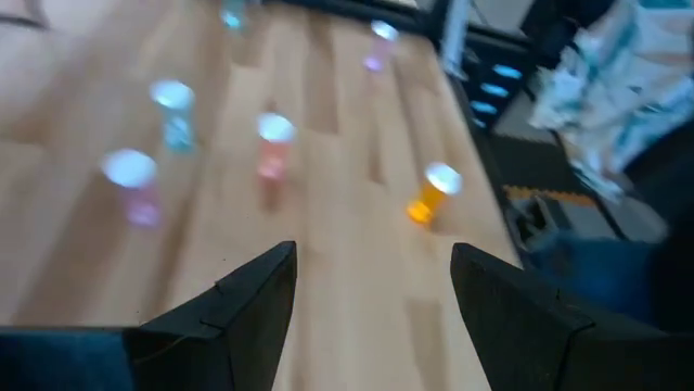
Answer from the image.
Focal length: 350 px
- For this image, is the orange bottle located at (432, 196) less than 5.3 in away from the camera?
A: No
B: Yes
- A
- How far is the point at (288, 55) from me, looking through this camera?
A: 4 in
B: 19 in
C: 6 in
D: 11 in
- B
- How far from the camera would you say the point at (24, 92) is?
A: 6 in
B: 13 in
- B
